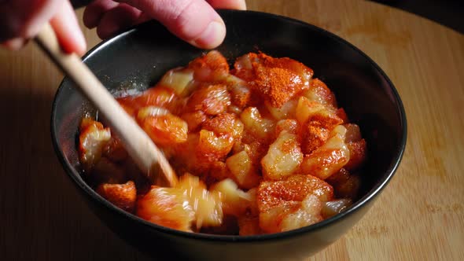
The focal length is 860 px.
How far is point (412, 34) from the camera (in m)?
0.540
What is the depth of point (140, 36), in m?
0.472
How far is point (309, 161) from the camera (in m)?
0.420
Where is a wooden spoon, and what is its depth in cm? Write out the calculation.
Pixel: (109, 108)
Edges: (42, 30), (174, 185)
Size in the image = sqrt((174 - 42)^2 + (185 - 30)^2) = 204 px
Real size ≈ 9.6 cm
Depth = focal length * real size / size in the image = 860 * 9.6 / 204 = 40.5 cm
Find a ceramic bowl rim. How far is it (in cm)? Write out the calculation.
Pixel: (264, 237)
Edges: (60, 161), (403, 145)
Size in the image = sqrt((403 - 60)^2 + (161 - 145)^2) = 343 px
Real size ≈ 15.4 cm
Depth = focal length * real size / size in the image = 860 * 15.4 / 343 = 38.6 cm
